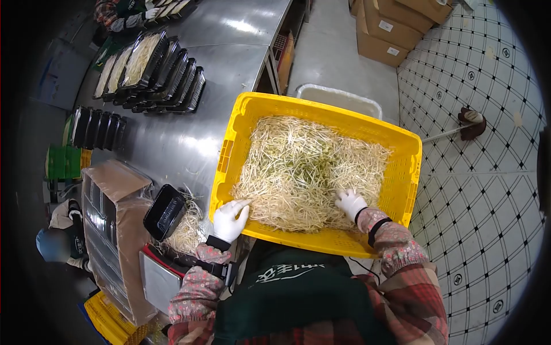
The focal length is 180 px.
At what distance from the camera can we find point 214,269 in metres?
0.37

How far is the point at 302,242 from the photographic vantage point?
456 millimetres

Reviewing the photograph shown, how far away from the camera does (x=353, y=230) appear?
0.64m

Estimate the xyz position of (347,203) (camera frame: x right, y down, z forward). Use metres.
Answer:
(0.215, 0.109, 0.546)

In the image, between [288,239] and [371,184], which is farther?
[371,184]

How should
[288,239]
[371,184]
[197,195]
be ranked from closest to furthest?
[288,239] → [197,195] → [371,184]

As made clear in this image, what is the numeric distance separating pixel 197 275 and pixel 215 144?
40.9 centimetres

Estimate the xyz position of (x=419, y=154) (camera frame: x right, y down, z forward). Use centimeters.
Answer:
(42.1, -4.8, 41.8)

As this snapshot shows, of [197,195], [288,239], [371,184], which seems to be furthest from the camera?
[371,184]

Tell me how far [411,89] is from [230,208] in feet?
5.27

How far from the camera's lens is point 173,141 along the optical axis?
57.2cm

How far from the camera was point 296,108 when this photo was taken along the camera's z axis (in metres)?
0.50

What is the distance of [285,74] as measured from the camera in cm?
102.8

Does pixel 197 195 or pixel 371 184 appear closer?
pixel 197 195

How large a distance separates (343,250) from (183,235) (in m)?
0.53

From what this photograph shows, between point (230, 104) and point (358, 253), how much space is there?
624 millimetres

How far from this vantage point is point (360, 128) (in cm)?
51.7

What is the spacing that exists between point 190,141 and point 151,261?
19.06 inches

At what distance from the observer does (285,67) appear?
1007mm

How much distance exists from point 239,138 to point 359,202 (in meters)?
0.43

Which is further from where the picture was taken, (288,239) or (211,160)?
(211,160)

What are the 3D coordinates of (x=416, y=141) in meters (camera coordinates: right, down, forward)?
(0.416, -0.090, 0.426)

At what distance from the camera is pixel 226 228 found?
0.42 meters
